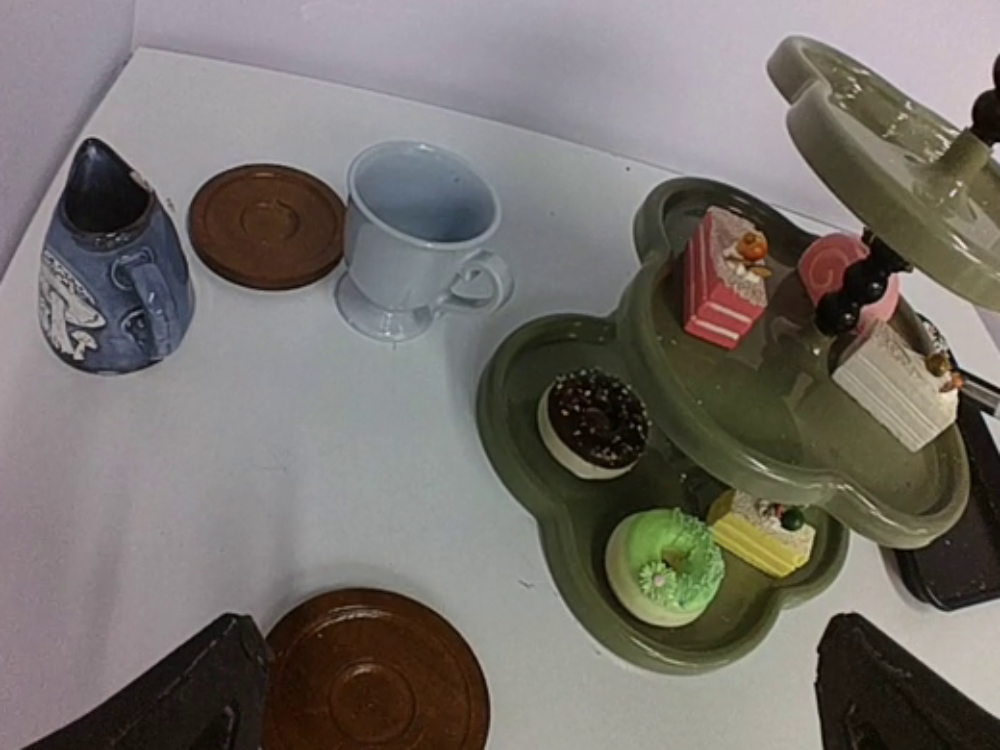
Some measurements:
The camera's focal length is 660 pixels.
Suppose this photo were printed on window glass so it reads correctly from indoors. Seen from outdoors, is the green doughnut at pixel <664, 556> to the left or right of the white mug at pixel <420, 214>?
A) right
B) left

B

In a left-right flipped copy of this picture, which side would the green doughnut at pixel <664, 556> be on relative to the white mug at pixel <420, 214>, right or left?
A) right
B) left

B

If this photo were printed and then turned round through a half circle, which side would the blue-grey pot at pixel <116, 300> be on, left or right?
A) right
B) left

A

